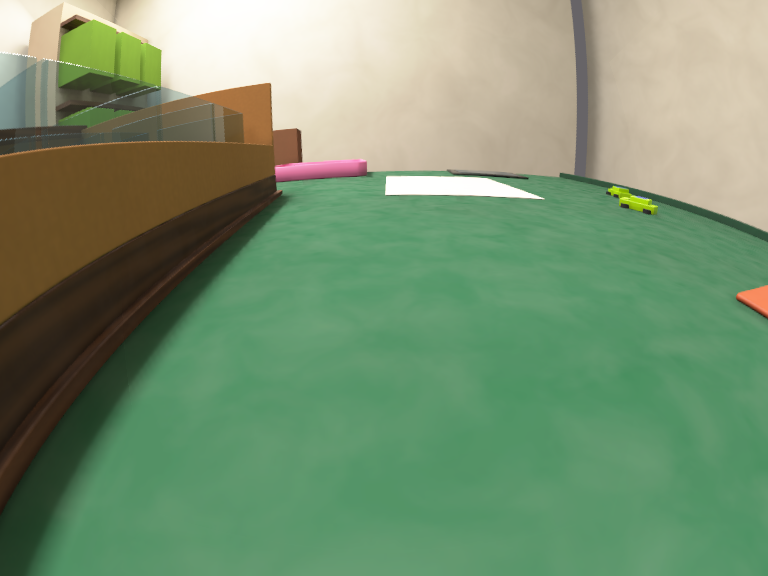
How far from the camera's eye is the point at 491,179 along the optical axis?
1.056 metres

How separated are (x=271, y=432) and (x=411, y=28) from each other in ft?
8.390

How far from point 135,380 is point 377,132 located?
2291mm

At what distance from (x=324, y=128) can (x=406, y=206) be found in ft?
6.134

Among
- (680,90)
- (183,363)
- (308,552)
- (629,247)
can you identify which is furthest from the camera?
(680,90)

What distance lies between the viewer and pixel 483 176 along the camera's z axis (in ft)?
3.838

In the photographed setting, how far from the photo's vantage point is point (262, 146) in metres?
0.585

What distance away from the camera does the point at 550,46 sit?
1.949 metres

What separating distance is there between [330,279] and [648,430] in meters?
0.215

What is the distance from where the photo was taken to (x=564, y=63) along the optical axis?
2013 mm

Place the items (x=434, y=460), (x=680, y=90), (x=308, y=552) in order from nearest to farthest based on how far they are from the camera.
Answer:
(x=308, y=552)
(x=434, y=460)
(x=680, y=90)

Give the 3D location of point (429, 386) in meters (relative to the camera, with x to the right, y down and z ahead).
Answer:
(0.019, 0.040, 0.132)

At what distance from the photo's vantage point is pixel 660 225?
47.2 cm

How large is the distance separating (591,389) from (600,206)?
67.0 centimetres

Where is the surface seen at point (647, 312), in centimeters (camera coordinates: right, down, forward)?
(18.0, 1.7, 17.8)

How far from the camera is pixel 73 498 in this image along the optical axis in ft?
0.205

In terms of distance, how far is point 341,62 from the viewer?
1.894m

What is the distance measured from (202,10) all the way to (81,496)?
281.2cm

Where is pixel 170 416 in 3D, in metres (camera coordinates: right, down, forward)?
(-0.087, 0.052, 0.110)

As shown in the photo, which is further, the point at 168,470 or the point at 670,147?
the point at 670,147

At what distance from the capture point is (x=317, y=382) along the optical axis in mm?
135

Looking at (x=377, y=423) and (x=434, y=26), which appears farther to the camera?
(x=434, y=26)

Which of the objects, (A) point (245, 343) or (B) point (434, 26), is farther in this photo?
(B) point (434, 26)
